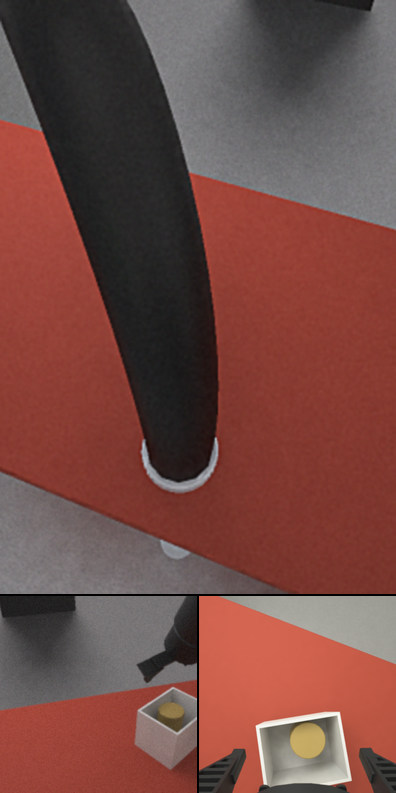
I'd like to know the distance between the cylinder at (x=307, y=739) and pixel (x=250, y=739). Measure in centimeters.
~10.5cm
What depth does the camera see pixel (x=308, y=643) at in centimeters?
~30.1cm
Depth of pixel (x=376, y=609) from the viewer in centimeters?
~119.0cm
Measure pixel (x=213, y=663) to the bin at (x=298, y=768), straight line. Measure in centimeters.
~20.9cm
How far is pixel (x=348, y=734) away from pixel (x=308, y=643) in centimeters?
~16.2cm
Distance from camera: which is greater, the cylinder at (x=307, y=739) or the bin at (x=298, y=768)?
The bin
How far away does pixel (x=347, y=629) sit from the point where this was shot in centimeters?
~116.5cm
